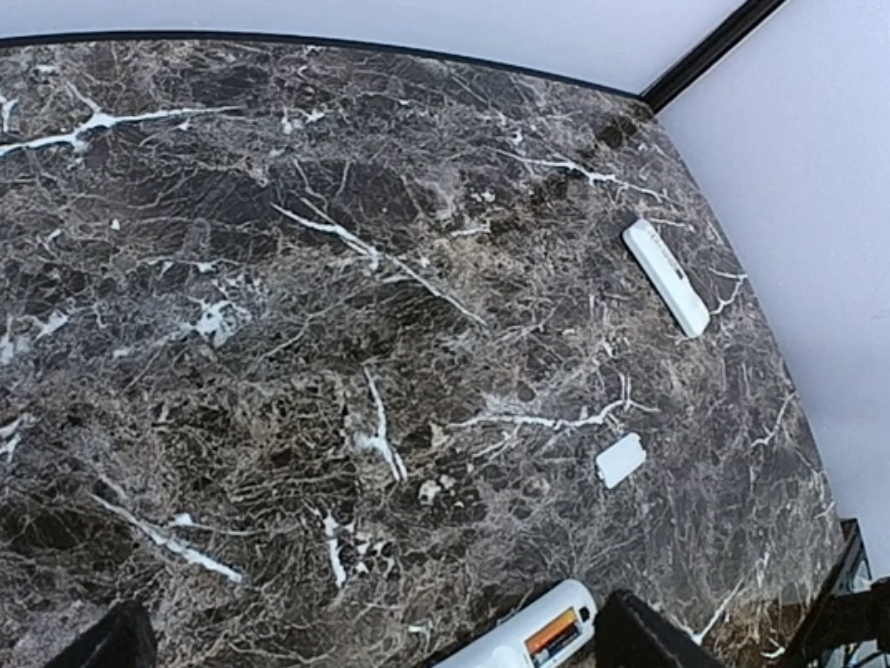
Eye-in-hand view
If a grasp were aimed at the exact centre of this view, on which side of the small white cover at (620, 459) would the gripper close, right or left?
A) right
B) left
B
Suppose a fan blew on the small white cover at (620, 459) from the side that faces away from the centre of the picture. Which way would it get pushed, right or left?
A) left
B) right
A
